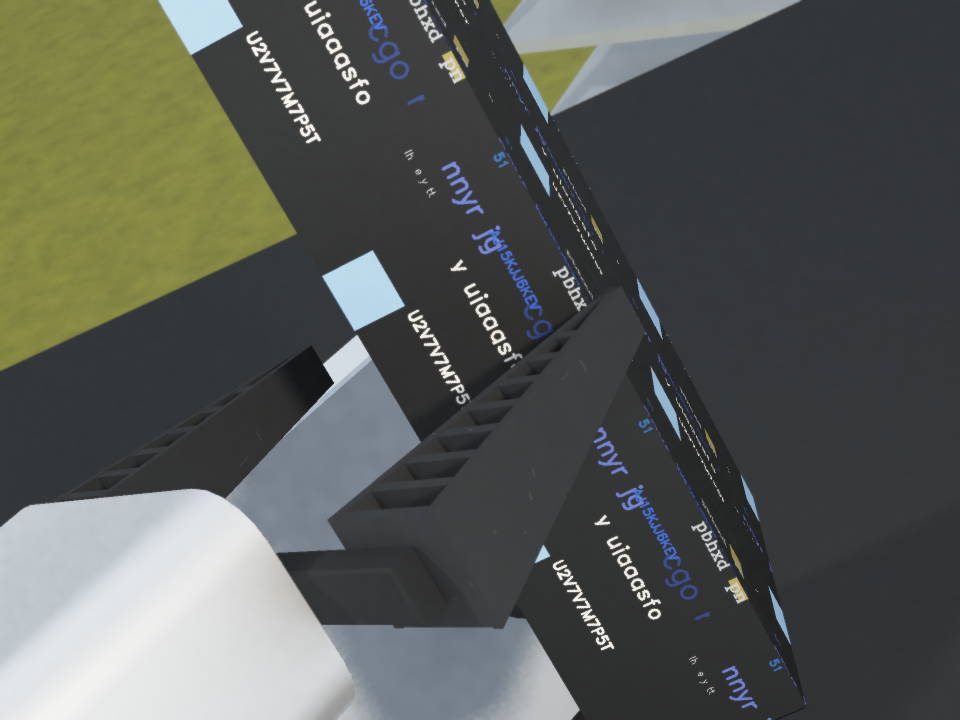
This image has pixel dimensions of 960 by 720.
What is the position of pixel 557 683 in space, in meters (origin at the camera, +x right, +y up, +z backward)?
(0.026, -0.108, -0.594)

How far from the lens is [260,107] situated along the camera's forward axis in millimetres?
298

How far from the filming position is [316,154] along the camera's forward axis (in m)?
0.301

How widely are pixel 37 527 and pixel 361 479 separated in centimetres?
22.0

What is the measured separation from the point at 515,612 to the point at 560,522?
0.215 m

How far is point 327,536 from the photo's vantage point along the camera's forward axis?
0.505 m

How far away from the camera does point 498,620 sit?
0.254m

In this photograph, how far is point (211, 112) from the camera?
11.892ft

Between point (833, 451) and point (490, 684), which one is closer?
point (490, 684)

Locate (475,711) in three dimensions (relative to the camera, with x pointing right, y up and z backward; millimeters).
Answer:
(-1, -112, -565)

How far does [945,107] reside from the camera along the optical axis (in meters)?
0.880

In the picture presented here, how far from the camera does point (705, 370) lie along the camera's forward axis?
757 mm

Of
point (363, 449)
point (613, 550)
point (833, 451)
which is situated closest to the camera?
point (613, 550)

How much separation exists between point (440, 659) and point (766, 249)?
34.1 cm

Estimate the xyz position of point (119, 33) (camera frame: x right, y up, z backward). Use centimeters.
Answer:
(-85.6, 77.6, -422.0)

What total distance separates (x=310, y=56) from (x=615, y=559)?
0.351 feet

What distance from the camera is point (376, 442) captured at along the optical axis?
513 millimetres

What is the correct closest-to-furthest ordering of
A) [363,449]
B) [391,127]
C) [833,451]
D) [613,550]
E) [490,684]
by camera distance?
[391,127]
[613,550]
[363,449]
[490,684]
[833,451]

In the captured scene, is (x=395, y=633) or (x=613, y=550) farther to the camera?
(x=395, y=633)

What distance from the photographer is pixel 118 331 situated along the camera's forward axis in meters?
0.954

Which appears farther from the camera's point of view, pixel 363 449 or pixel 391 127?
pixel 363 449

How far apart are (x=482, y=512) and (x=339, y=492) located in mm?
251
